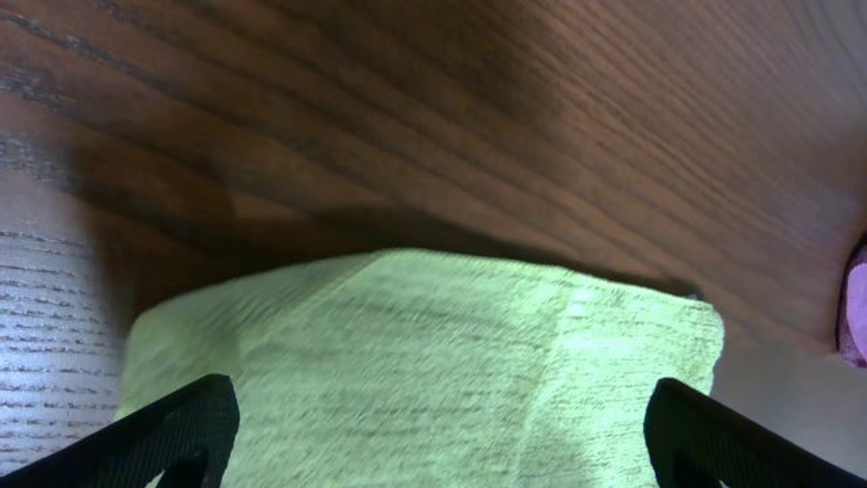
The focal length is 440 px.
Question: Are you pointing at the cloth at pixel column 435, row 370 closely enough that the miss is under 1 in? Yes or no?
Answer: no

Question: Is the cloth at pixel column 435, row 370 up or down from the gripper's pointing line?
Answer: down

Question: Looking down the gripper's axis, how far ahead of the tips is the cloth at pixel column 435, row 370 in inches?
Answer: 2.1

